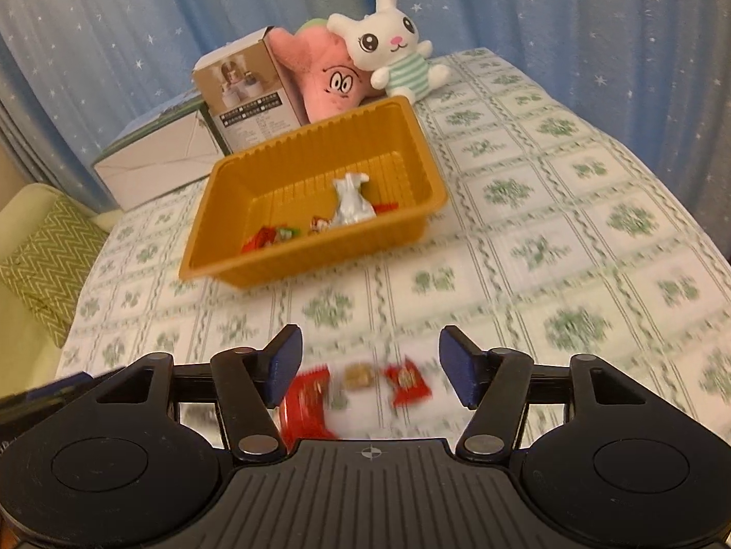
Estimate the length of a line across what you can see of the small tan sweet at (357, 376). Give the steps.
Real size ≈ 2.5 cm
Opposite edges: (343, 376), (376, 376)
Size in the image = 376 - 343 = 33 px
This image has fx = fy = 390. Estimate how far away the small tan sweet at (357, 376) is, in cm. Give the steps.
Distance = focal length × real size / size in the image = 390 × 2.5 / 33 = 29.5 cm
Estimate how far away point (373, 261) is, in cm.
37.4
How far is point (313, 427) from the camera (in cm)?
24.6
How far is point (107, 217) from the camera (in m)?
1.15
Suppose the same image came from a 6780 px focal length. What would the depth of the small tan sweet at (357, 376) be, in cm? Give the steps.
Distance = focal length × real size / size in the image = 6780 × 2.5 / 33 = 513.6 cm
